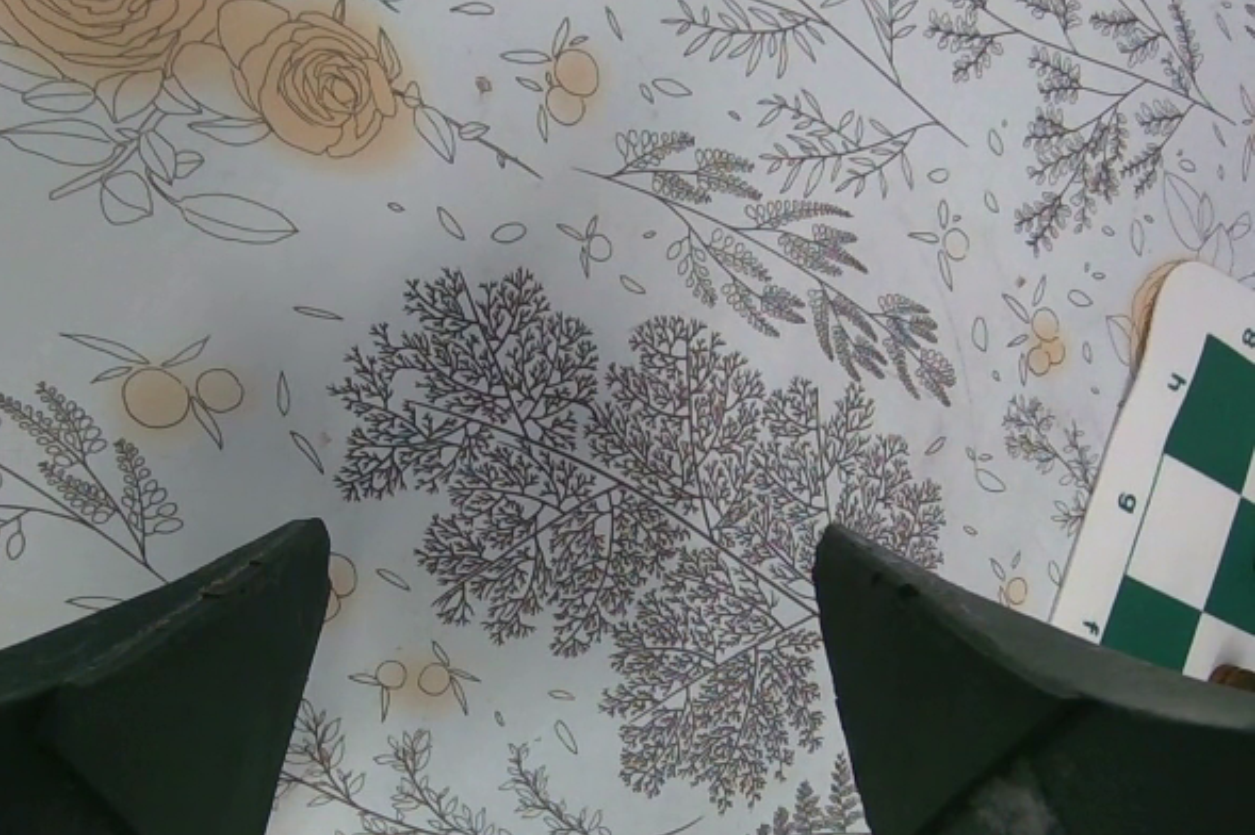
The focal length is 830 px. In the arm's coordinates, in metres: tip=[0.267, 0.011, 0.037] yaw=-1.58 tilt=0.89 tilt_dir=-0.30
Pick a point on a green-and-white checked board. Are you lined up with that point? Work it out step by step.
Green-and-white checked board: pixel (1158, 588)
Spot straight below the gripper: (521, 523)
Gap right in the picture ≈ 0.192 m
Gap up in the picture ≈ -0.026 m
Picture right, in the arm's axes = (cos(yaw), sin(yaw)) = (cos(-1.58), sin(-1.58)) = (-0.009, -1.000)
Picture up, in the arm's axes = (-sin(yaw), cos(yaw)) = (1.000, -0.009)
Move = gap right × picture right + gap up × picture up = 0.192 × (-0.009, -1.000) + (-0.026) × (1.000, -0.009) = (-0.028, -0.192) m
Target = tip + move = (0.267, 0.011) + (-0.028, -0.192) = (0.239, -0.181) m
Length of the move = √((-0.028)² + (-0.192)²) = 0.194 m
Lined up (within 0.02 m)? 0.194 ≥ 0.02, so no
